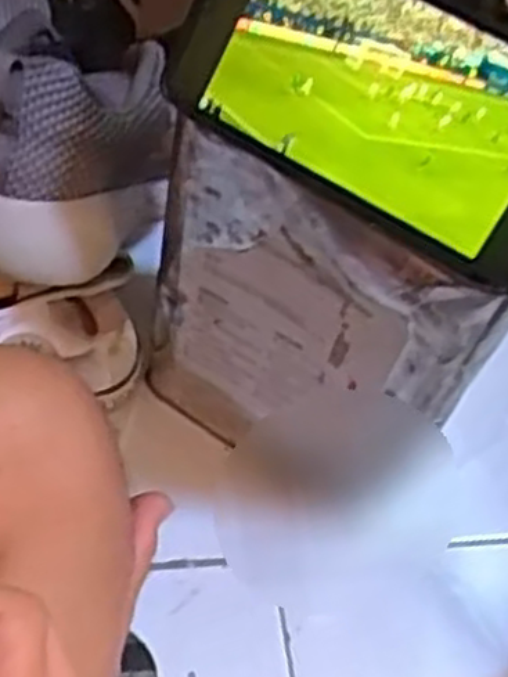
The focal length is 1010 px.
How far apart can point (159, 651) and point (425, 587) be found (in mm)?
159

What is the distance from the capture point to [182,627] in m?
0.542

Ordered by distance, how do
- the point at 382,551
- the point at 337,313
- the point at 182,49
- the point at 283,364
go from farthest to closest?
the point at 382,551 → the point at 283,364 → the point at 337,313 → the point at 182,49

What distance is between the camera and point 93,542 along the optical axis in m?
0.395

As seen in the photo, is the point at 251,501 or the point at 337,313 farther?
the point at 251,501

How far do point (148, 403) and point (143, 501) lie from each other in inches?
5.10

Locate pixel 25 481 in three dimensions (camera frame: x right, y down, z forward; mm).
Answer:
(-89, 55, 380)

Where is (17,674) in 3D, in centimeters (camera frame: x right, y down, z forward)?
(-5.2, 7.4, 21.2)

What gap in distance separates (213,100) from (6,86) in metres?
0.105

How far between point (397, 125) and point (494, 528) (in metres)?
0.296

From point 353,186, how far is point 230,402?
199mm

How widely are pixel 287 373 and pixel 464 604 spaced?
174mm

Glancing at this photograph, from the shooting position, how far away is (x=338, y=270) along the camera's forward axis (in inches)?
17.65

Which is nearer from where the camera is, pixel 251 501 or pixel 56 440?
pixel 56 440

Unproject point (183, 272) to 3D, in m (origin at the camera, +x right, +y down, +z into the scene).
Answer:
(-0.037, -0.034, 0.525)

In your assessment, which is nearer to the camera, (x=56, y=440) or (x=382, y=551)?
(x=56, y=440)

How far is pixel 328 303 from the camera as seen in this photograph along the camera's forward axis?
46.9 cm

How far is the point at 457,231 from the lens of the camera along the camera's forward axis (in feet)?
1.318

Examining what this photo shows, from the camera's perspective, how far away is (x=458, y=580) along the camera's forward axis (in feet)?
1.928

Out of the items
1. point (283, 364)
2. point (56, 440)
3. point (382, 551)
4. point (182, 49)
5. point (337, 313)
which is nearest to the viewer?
point (56, 440)

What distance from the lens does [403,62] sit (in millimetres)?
399

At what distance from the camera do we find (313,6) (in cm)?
40.5

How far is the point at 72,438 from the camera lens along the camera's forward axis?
385mm
